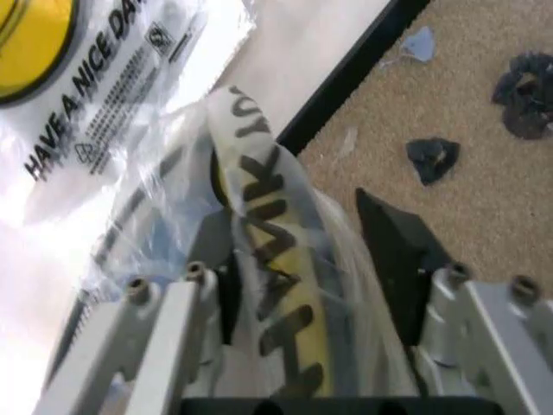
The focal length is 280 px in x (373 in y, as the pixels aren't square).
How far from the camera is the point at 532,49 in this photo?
324mm

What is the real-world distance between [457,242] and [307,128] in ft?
0.845

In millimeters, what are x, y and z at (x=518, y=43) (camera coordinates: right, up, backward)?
(297, 150, -334)

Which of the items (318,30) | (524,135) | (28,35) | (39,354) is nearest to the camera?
(28,35)

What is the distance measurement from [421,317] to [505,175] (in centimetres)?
29.3

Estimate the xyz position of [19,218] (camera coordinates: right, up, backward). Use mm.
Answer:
(-283, -8, -307)

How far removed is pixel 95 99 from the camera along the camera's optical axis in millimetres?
295

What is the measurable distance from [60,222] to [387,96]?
0.457 meters

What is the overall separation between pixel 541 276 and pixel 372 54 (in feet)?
1.017

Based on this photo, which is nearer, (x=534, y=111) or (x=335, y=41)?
(x=534, y=111)

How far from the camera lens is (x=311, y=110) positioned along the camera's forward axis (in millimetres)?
460

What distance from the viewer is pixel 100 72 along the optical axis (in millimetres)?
287

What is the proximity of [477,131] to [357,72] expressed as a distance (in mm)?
188

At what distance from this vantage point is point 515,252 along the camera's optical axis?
0.280m

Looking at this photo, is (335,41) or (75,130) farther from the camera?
(335,41)

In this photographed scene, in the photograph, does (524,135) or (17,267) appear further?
(17,267)

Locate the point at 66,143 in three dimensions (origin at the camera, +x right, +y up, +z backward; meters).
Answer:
(-0.224, 0.053, -0.298)

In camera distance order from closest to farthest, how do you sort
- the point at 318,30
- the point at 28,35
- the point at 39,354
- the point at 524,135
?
the point at 28,35 < the point at 524,135 < the point at 318,30 < the point at 39,354

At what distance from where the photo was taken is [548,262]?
0.264 m

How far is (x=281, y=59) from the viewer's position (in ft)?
1.334

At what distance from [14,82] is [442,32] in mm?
517

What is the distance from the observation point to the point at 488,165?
316 millimetres

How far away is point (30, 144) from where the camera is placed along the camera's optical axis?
0.282 metres
